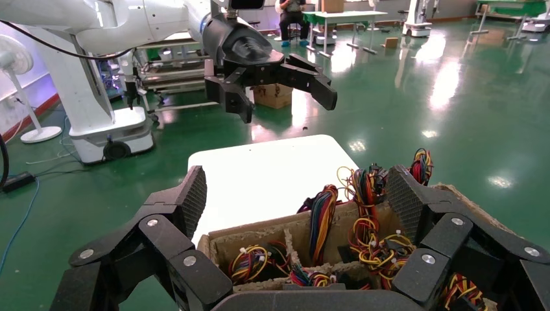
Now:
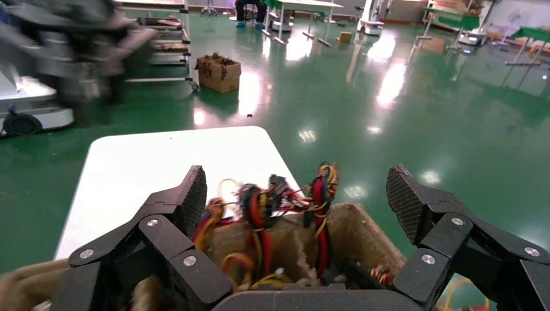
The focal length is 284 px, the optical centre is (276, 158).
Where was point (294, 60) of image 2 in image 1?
[340, 71]
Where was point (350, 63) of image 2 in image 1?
[398, 67]
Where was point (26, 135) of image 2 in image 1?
[119, 159]
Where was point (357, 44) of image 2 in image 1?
[403, 48]
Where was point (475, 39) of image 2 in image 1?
[543, 25]
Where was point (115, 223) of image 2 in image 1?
[221, 220]
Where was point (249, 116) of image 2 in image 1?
[304, 128]
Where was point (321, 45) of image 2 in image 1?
[366, 54]
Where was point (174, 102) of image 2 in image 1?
[234, 121]
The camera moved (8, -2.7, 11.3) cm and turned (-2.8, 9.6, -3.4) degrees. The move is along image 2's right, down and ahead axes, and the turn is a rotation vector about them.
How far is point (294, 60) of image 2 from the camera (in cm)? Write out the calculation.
Match in image 1: (340, 71)
Lens distortion: small
Without the rotation = (340, 71) rotated by (2.8, -9.6, 3.4) degrees = (297, 60)
Shift in x = 297 - 294 = 3 px, too small to triangulate
Depth by eye ~ 405.7 cm
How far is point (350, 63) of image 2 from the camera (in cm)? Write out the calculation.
Match in image 1: (398, 67)
Lens distortion: small
Without the rotation = (398, 67) rotated by (2.8, -9.6, 3.4) degrees = (352, 63)
Shift in x = 352 - 350 = 2 px, too small to triangulate
Depth by eye ~ 427.1 cm
